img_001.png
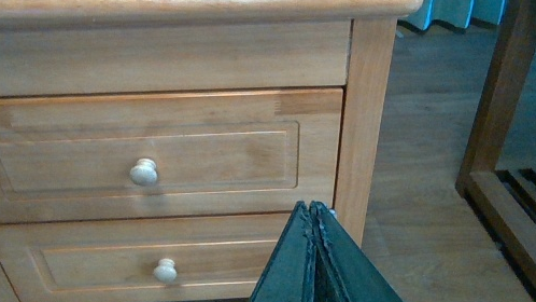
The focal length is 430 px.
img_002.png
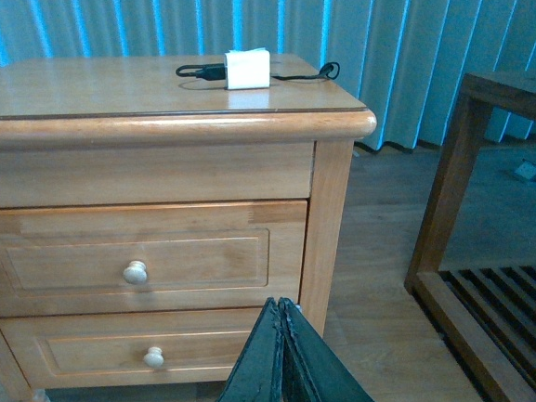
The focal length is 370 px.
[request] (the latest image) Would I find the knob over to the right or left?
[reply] left
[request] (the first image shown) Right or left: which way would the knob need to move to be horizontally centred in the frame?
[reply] right
